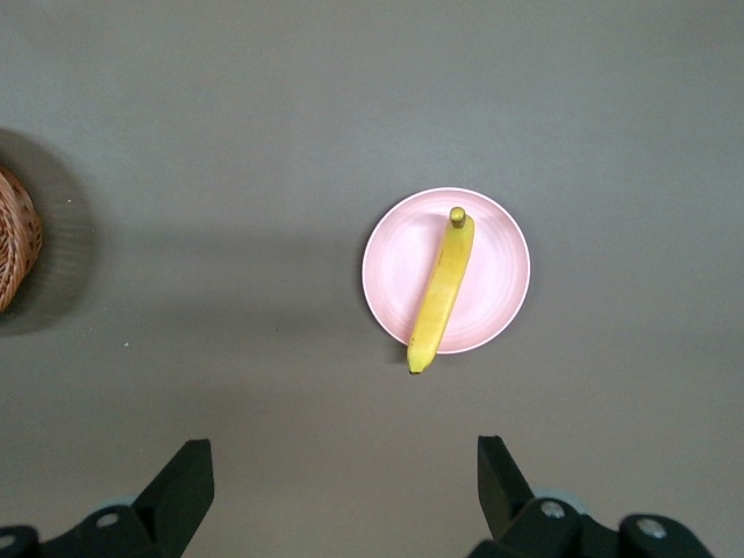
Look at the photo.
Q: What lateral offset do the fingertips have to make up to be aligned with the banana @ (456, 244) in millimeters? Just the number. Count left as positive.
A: -106
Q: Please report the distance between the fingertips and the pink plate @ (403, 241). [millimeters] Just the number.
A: 387
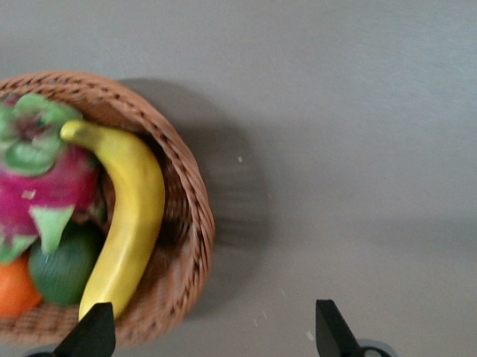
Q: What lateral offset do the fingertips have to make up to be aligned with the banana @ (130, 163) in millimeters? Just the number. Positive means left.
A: 72
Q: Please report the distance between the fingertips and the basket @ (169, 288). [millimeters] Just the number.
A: 148
